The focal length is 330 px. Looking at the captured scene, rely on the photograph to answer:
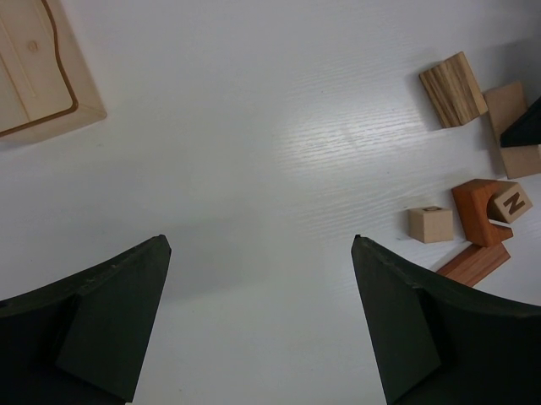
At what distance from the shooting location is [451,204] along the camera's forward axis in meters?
0.338

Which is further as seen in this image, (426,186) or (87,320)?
(426,186)

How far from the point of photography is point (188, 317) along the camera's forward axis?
0.328m

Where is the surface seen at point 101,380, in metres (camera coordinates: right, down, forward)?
(-0.048, 0.050, 0.092)

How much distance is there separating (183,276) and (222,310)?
0.052 metres

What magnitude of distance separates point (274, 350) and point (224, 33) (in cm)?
31.3

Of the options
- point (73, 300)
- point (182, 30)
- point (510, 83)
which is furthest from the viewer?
point (510, 83)

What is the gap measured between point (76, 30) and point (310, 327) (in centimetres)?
35.5

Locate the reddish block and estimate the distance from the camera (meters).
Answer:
(478,212), 0.312 meters

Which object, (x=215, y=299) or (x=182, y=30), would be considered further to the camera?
(x=215, y=299)

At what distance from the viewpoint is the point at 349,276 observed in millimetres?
337

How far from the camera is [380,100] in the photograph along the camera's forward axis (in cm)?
31.9

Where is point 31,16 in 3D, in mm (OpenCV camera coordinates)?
(-207, -160, 281)

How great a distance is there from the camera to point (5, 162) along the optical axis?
0.296 metres

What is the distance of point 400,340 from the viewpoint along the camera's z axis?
0.094 m

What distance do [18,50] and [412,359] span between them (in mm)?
367

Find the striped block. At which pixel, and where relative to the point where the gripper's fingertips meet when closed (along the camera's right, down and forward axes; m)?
(456, 89), offset (0.170, -0.121, 0.145)

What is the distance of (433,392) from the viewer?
0.078m

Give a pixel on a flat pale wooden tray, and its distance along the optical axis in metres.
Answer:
(38, 76), 0.288 metres

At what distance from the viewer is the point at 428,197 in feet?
1.099
